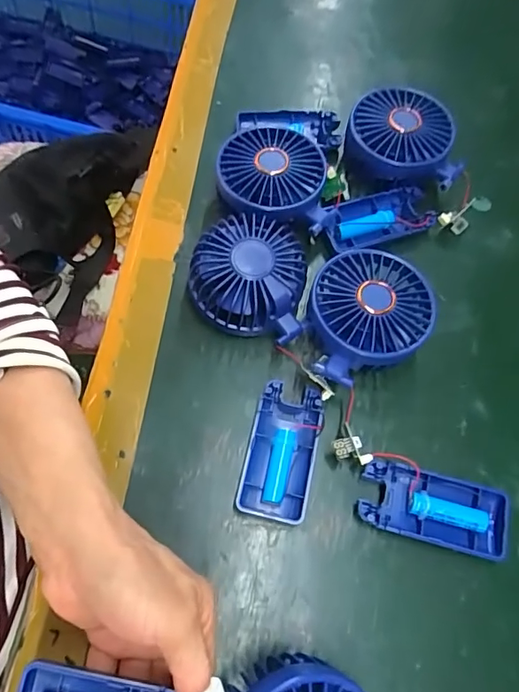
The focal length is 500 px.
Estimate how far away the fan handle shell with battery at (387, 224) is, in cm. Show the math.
Opposite edges: (328, 241), (435, 211)
Real size ≈ 9.2 cm
Size in pixels = sqrt((435 - 328)^2 + (241 - 211)^2) = 111 px
Distance = focal length * real size / size in pixels = 500 * 9.2 / 111 = 41.4 cm
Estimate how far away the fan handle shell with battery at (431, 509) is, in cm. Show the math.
Opposite edges: (361, 476), (508, 520)
Real size ≈ 10.2 cm
Size in pixels = sqrt((508 - 361)^2 + (520 - 476)^2) = 153 px
Distance = focal length * real size / size in pixels = 500 * 10.2 / 153 = 33.3 cm
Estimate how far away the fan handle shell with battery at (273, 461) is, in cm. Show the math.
Opposite edges: (307, 385), (273, 521)
Real size ≈ 9.5 cm
Size in pixels = sqrt((307 - 273)^2 + (521 - 385)^2) = 140 px
Distance = focal length * real size / size in pixels = 500 * 9.5 / 140 = 33.9 cm
